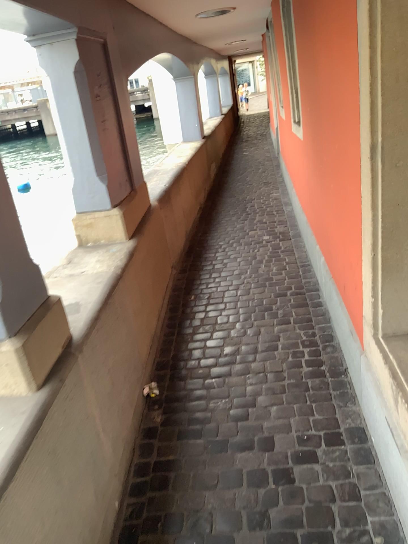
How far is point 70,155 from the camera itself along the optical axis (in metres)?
2.51

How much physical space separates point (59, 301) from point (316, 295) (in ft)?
6.28

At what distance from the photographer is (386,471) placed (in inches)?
65.2

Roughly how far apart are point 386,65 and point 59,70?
1654mm

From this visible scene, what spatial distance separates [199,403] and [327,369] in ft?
2.23

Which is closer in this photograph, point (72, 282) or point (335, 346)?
point (72, 282)

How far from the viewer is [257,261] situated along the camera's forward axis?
3.81 metres

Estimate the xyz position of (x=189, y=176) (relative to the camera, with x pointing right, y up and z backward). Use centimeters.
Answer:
(-15, 95, -484)

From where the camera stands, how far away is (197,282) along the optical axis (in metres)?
3.59

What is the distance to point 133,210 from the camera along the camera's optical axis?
10.0 ft

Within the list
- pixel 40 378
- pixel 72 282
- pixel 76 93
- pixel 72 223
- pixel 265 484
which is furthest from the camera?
pixel 72 223

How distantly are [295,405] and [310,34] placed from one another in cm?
184

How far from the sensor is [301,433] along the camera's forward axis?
1.97 metres

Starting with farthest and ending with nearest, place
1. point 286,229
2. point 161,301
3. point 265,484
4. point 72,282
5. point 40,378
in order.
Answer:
point 286,229, point 161,301, point 72,282, point 265,484, point 40,378

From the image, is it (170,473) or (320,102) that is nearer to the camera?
(170,473)

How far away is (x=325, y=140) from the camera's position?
2275mm

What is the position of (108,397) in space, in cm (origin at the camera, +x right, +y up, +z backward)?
(-39, -53, -185)

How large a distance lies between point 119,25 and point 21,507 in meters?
2.99

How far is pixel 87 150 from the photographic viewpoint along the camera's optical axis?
8.20 ft

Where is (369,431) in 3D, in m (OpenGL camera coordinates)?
(0.64, -0.64, -1.76)

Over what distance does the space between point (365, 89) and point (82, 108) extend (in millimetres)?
1568

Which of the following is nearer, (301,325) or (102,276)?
(102,276)

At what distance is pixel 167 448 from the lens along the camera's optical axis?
2021 millimetres
